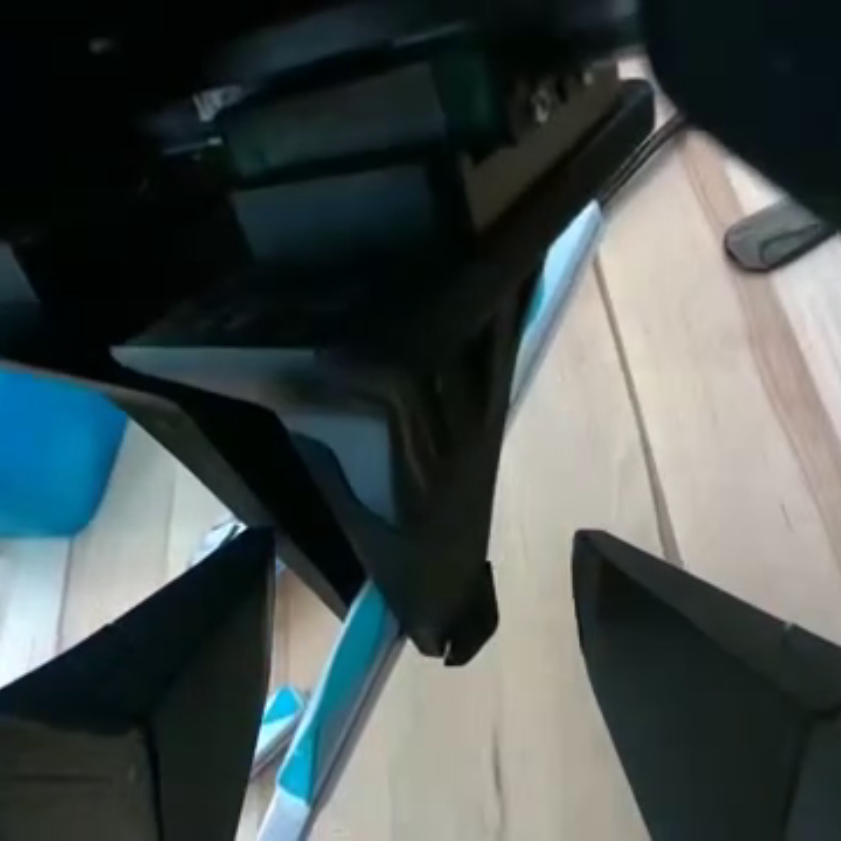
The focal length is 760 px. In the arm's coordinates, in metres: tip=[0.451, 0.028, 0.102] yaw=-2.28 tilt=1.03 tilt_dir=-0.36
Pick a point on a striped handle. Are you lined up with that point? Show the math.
Striped handle: pixel (356, 666)
Going straight down, the gripper lands at: (427, 559)
Gap right in the picture ≈ -0.012 m
Gap up in the picture ≈ -0.013 m
Picture right, in the arm's axes = (cos(yaw), sin(yaw)) = (cos(-2.28), sin(-2.28)) = (-0.651, -0.759)
Picture up, in the arm's axes = (-sin(yaw), cos(yaw)) = (0.759, -0.651)
Move = gap right × picture right + gap up × picture up = -0.012 × (-0.651, -0.759) + (-0.013) × (0.759, -0.651) = (-0.002, 0.018) m
New position = tip + move = (0.451, 0.028) + (-0.002, 0.018) = (0.449, 0.046) m
Distance to move = √((-0.002)² + 0.018²) = 0.018 m
Lined up (within 0.02 m)? 0.018 < 0.02, so yes
